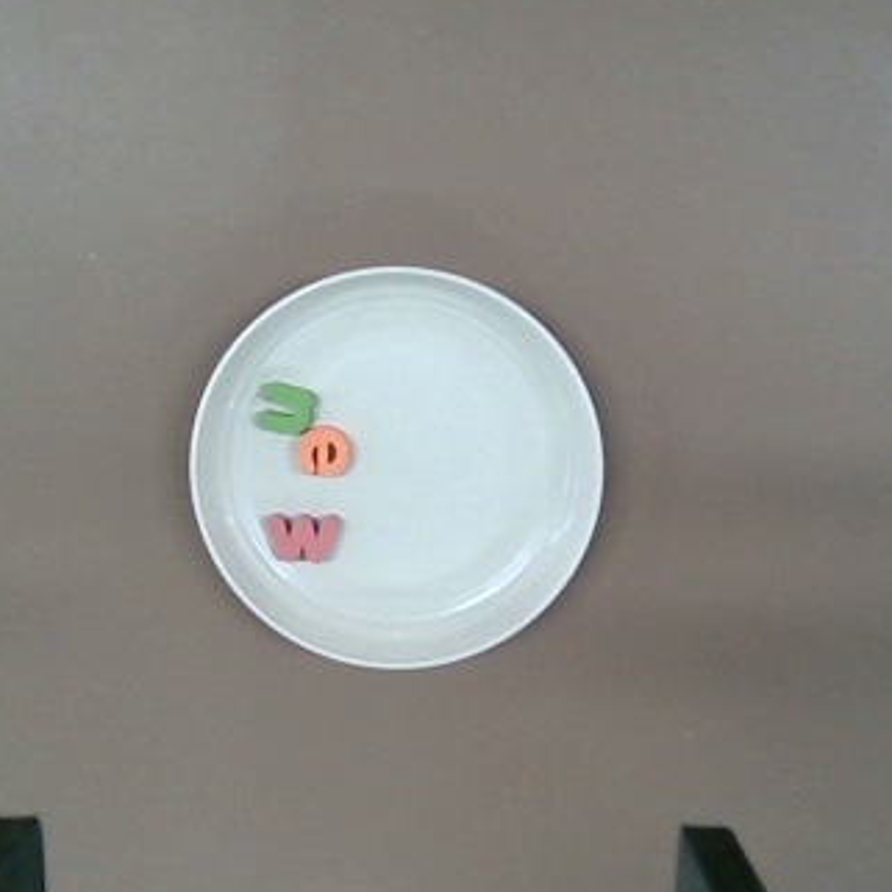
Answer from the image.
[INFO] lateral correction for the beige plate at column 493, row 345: right
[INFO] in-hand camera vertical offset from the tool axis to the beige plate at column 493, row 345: up by 0.071 m
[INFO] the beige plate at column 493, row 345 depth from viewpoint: 0.522 m
